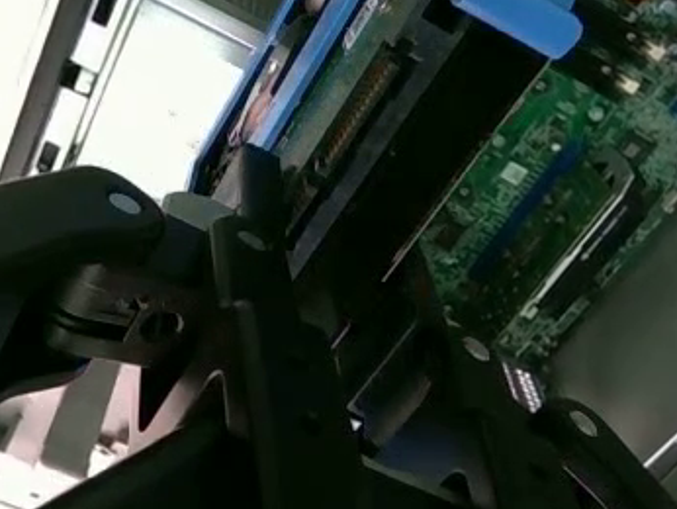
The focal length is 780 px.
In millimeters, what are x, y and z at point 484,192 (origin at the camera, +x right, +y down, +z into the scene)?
(87, -37, 483)

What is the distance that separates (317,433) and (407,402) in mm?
44

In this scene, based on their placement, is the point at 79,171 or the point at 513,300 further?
the point at 513,300

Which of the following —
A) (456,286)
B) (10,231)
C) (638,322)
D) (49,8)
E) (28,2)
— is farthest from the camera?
(456,286)

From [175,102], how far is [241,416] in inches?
9.31

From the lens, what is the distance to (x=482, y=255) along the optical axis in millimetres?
502

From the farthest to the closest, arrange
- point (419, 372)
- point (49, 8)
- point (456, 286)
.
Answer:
point (456, 286)
point (49, 8)
point (419, 372)

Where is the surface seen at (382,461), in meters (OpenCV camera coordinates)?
(0.007, 0.033, 0.122)

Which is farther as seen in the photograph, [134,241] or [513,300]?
[513,300]

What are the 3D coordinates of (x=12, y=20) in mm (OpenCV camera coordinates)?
(-188, -135, 432)

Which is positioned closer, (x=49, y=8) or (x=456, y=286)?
(x=49, y=8)

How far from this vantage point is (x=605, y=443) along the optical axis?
118mm

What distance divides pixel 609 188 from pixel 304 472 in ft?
1.225

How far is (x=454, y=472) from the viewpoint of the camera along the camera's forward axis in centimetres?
10.3

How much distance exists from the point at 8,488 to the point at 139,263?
0.601m

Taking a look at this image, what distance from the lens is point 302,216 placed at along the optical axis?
134mm

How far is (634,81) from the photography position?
0.441 m

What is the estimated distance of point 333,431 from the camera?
83mm

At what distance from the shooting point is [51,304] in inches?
3.91

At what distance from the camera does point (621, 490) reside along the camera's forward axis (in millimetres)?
109

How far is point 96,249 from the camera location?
98 mm

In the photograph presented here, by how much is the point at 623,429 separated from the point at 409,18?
362 mm

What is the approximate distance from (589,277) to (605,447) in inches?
16.29
